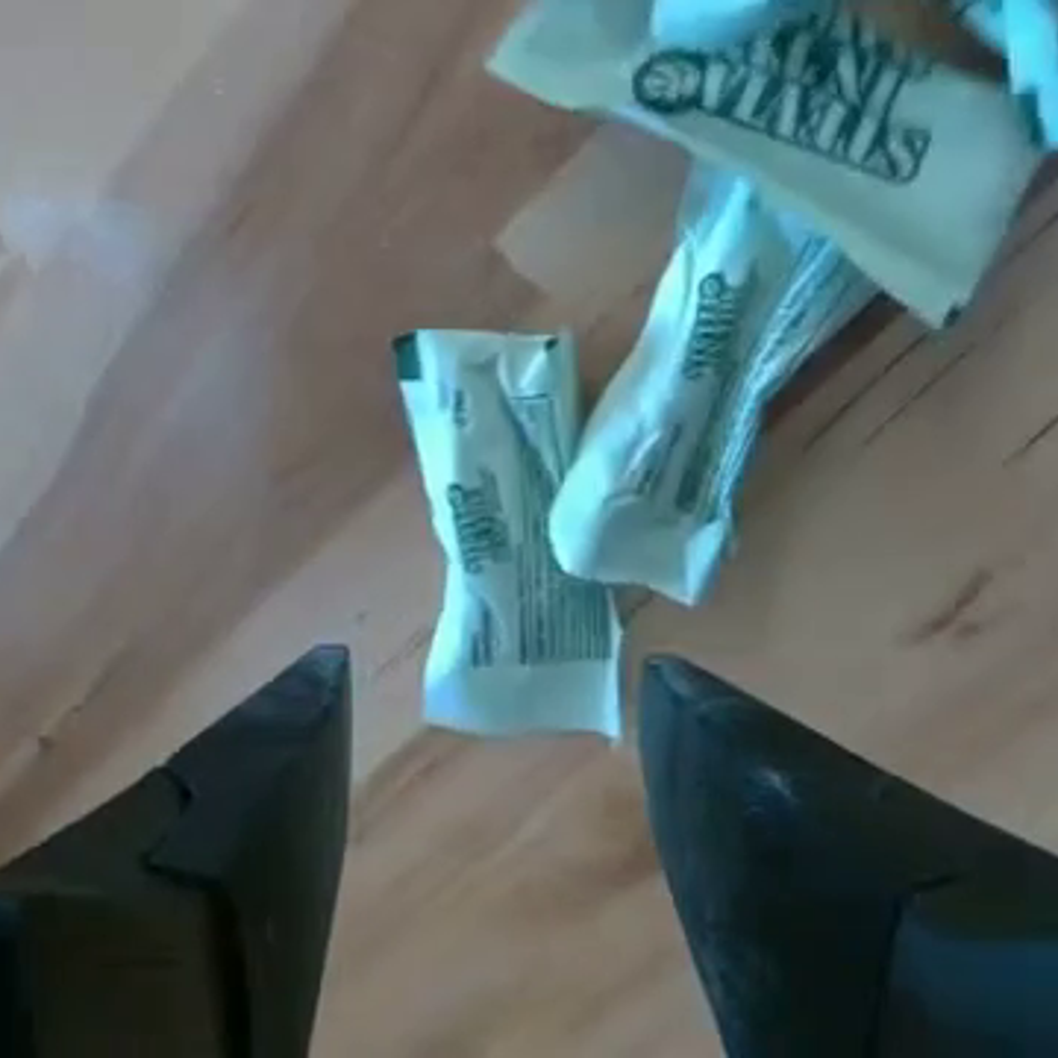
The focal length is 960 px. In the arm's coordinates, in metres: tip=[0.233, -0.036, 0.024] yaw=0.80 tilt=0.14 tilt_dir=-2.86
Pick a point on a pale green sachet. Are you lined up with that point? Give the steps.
Pale green sachet: pixel (880, 145)
Spot straight below the gripper: (516, 619)
Error right in the picture ≈ 0.040 m
Error up in the picture ≈ 0.062 m
Picture right, in the arm's axes = (cos(yaw), sin(yaw)) = (cos(0.80), sin(0.80)) = (0.697, 0.717)
Picture up, in the arm's axes = (-sin(yaw), cos(yaw)) = (-0.717, 0.697)
Move = error right * picture right + error up * picture up = 0.040 * (0.697, 0.717) + 0.062 * (-0.717, 0.697) = (-0.017, 0.072) m
Goal = tip + move = (0.233, -0.036) + (-0.017, 0.072) = (0.216, 0.036) m
Length of the move = sqrt((-0.017)^2 + 0.072^2) = 0.074 m
Lined up (within 0.02 m)? 0.074 >= 0.02, so no
